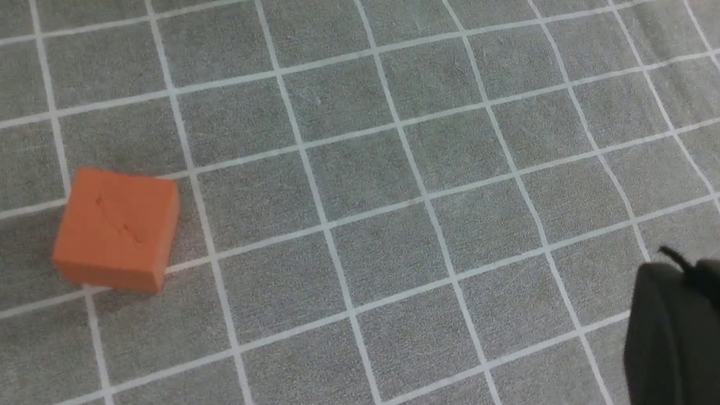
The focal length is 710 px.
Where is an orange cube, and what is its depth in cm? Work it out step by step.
Location: (116, 228)
Opposite edges: (107, 286), (124, 174)
Span in pixels = sqrt((124 - 107)**2 + (286 - 174)**2) = 113 px
Actual span ~ 4.4 cm
Distance from the camera = focal length * actual span / span in pixels = 710 * 4.4 / 113 = 27.6 cm
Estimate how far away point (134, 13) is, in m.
0.334
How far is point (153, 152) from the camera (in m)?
0.308
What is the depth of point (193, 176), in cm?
30.8
